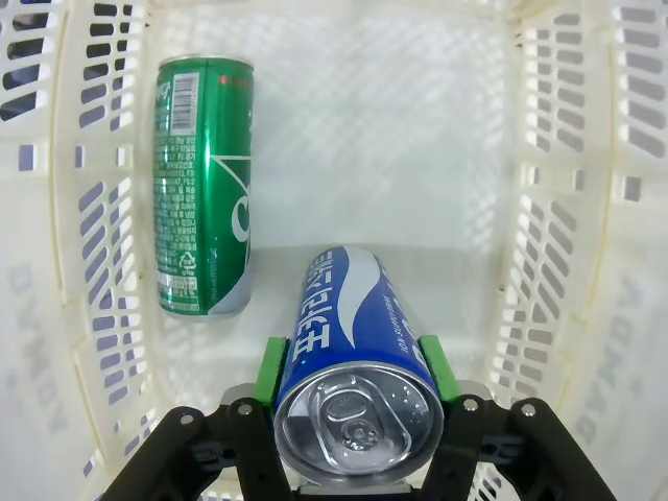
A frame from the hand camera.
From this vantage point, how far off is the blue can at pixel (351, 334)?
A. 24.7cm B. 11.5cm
B
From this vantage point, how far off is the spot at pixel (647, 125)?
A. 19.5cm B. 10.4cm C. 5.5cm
B
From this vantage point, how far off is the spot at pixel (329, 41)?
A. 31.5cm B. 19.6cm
B
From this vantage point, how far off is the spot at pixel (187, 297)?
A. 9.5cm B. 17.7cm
B
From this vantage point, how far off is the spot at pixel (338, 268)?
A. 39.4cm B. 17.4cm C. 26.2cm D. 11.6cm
B
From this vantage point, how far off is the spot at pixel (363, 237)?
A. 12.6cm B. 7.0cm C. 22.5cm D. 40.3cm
C
